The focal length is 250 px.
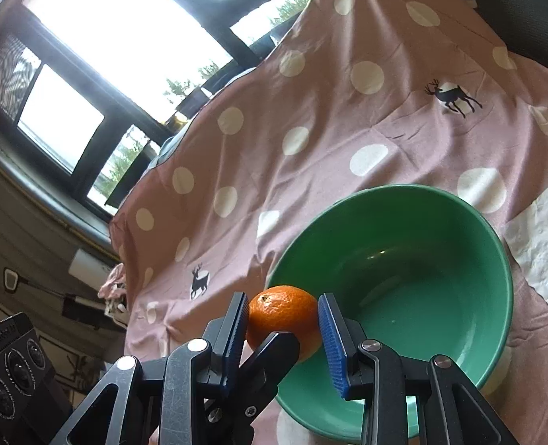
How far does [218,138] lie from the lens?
550mm

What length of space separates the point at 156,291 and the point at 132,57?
44.65 inches

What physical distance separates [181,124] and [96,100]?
20.22 inches

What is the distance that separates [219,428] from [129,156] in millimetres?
1443

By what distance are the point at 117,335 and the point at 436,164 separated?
229.3 centimetres

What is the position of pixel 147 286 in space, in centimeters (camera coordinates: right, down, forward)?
(-38.2, 18.7, 64.9)

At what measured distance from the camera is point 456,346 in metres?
0.139

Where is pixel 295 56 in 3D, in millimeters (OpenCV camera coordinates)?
(43, -368, 450)

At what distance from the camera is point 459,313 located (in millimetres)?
152

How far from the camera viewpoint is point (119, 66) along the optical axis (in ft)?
2.853

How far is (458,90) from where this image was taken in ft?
0.899

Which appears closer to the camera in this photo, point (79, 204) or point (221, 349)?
point (221, 349)

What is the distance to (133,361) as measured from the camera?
61mm

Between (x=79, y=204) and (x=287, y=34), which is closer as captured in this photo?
(x=287, y=34)

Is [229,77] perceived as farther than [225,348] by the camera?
Yes

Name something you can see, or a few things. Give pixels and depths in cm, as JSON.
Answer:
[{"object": "orange", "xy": [282, 318], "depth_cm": 11.2}, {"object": "green bowl", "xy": [444, 210], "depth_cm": 15.9}]

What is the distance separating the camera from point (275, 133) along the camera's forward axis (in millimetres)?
499

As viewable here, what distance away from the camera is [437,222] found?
0.563ft
